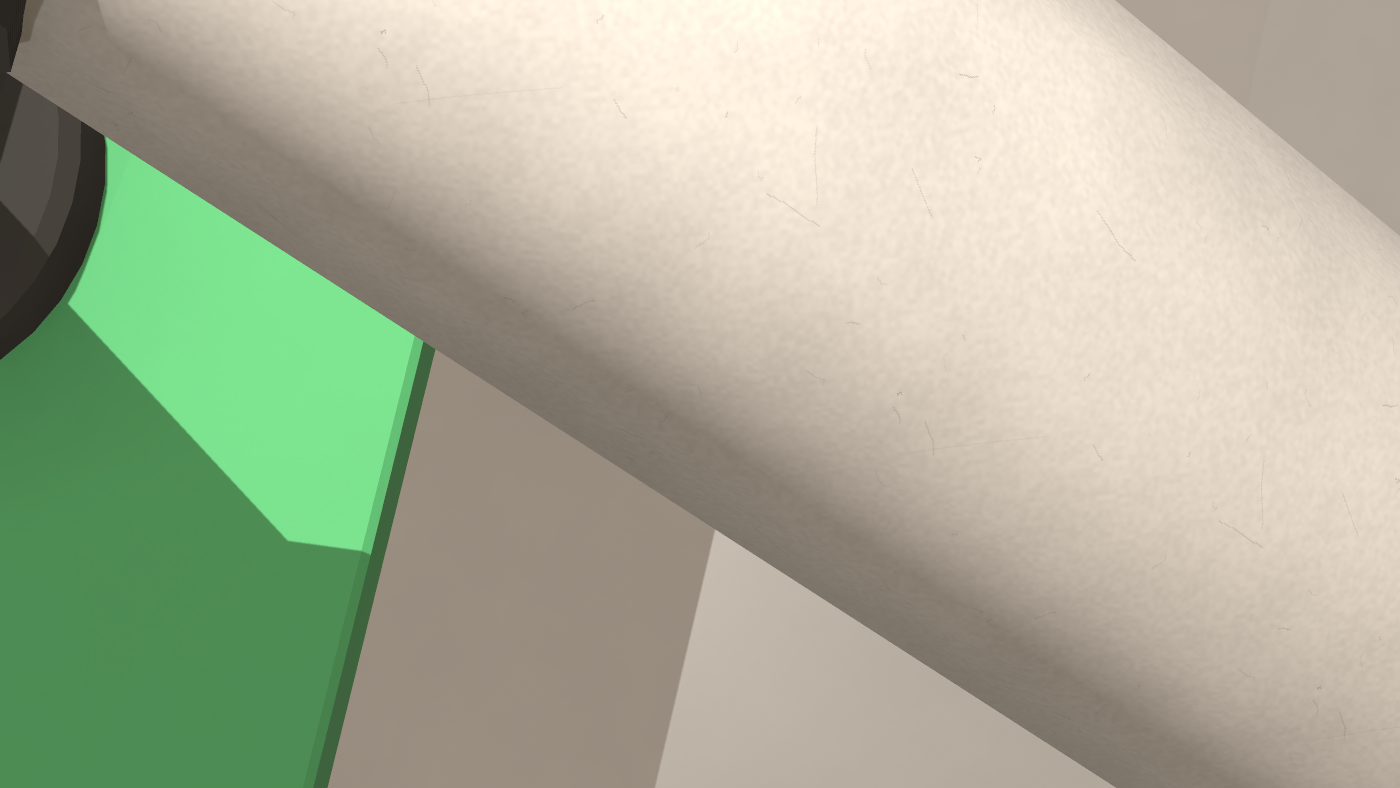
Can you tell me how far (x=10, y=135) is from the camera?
0.655 metres

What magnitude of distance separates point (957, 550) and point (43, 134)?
419 millimetres

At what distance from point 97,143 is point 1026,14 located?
0.444 metres

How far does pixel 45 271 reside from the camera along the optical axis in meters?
0.659

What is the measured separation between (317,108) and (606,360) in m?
0.036

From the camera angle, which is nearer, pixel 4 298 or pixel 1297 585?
pixel 1297 585

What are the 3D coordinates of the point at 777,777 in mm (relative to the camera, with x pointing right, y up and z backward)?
(39, -194, -1544)

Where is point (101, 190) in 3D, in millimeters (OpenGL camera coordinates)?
(-134, 45, -683)

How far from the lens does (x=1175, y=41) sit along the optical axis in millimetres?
1590

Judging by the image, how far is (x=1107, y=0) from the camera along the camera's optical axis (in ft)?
0.921

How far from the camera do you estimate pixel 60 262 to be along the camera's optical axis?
66.6 centimetres

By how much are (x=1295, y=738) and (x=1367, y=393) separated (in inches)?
1.38

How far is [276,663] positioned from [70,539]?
5.4cm

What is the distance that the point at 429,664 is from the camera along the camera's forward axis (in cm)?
155.2

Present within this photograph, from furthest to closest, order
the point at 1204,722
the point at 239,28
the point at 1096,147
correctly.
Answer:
the point at 1204,722
the point at 1096,147
the point at 239,28

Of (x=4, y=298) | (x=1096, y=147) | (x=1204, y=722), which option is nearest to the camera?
(x=1096, y=147)

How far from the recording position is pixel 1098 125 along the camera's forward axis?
26.7 cm

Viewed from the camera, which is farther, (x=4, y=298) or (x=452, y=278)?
(x=4, y=298)

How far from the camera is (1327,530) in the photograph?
28.1 cm

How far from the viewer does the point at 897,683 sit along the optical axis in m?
1.550

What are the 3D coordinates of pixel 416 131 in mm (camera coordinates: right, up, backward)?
(-22, 21, -241)

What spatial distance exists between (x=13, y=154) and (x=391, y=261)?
1.381 feet
